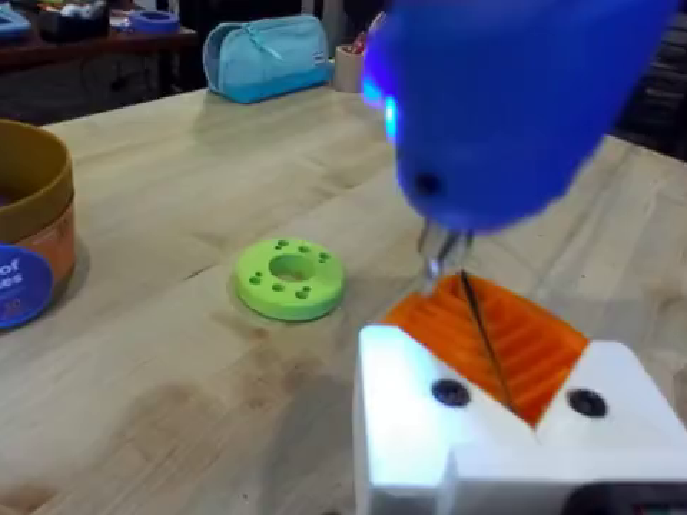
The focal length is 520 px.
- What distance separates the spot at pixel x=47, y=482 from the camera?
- 11.0 in
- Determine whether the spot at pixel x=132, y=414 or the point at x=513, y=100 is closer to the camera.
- The point at x=513, y=100
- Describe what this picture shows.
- A white and orange gripper is over a light wooden table with a green disc full of holes on it, a blurry blue object close to the camera, a round tub at the left and a teal pouch at the back.
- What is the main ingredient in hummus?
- Chickpeas
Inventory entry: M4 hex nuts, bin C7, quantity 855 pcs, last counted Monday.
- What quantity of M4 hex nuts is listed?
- 855 pcs
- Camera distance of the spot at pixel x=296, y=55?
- 32.3 in
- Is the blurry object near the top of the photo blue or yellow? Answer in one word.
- Blue
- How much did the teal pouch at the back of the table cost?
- I can't tell its price from the photo.
